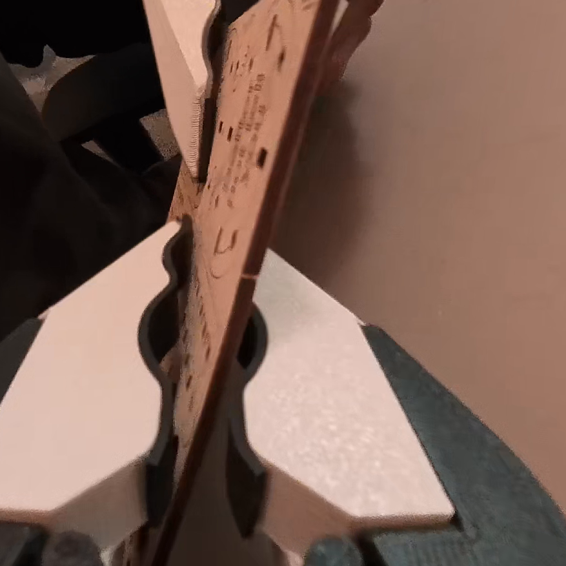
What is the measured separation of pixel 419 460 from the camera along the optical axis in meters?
0.07

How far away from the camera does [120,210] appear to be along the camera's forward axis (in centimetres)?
35.6

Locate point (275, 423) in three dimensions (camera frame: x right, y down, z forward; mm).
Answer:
(-2, 20, 77)

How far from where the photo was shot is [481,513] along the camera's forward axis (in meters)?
0.07

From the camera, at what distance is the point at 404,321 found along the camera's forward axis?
0.21 metres

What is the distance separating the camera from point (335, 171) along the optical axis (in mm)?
249

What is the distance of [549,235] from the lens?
0.20m

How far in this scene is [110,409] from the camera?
2.95 inches

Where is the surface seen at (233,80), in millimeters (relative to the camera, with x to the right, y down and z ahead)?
(-13, -50, 126)

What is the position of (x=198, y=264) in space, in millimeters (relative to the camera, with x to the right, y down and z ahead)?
(-19, -4, 114)

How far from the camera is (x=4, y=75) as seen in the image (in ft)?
0.94

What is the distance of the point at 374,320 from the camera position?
21.4 cm
